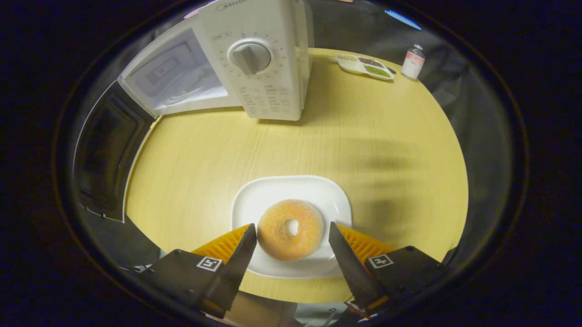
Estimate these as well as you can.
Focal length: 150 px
Quick one: depth of the point at 391,86 (inches)? 9.5
Quick one: depth of the point at 364,221 (inches)? 6.0
Quick one: depth of the point at 301,104 (inches)? 7.4
